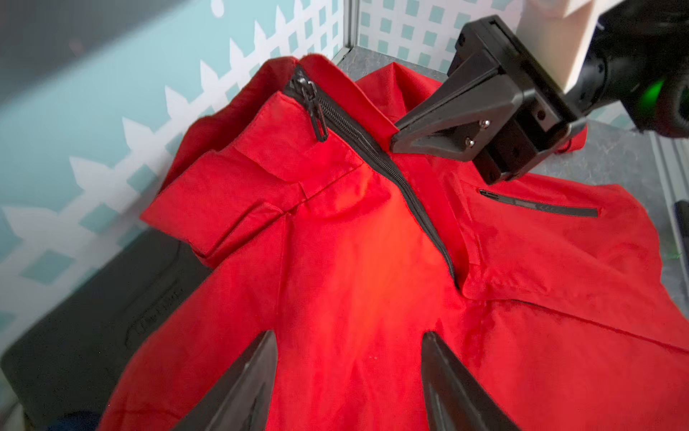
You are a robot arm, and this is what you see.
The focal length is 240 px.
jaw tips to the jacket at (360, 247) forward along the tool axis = 93 millimetres
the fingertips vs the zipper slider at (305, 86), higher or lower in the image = lower
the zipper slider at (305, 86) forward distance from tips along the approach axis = 87 millimetres
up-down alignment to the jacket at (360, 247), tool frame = down by 22 millimetres
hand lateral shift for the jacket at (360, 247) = right by 10 millimetres
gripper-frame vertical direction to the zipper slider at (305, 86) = up
